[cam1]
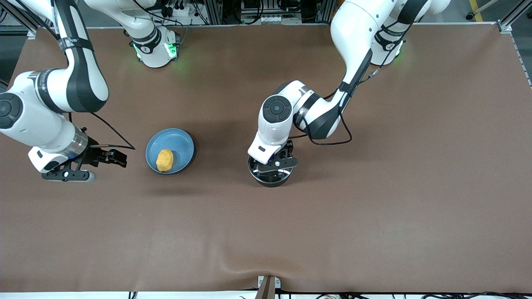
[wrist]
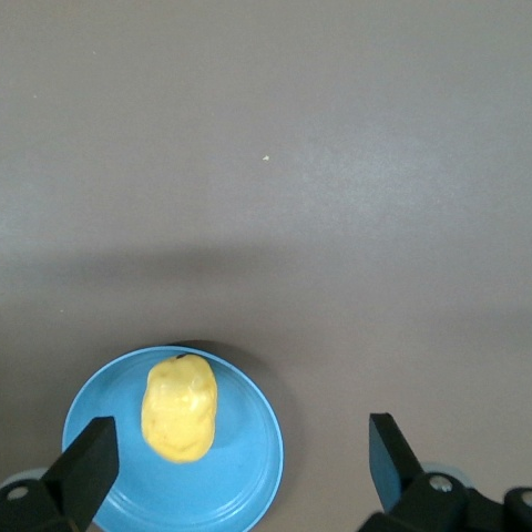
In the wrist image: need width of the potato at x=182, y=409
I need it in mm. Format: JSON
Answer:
{"answer_mm": 61}
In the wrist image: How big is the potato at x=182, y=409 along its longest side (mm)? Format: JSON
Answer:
{"answer_mm": 89}
